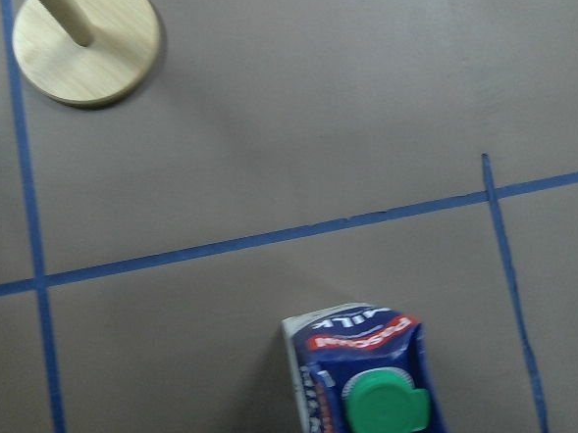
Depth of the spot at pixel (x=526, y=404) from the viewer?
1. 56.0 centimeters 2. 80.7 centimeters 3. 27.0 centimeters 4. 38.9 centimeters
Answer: 4
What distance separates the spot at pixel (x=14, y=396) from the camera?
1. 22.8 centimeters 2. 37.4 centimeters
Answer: 2
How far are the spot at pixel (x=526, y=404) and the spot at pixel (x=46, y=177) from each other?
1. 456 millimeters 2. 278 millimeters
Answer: 1
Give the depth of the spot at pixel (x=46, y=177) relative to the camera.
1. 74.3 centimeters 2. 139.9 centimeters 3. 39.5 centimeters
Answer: 3
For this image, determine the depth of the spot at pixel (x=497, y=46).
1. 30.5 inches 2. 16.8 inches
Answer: 2
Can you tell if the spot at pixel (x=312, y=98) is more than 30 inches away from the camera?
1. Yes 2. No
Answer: 2
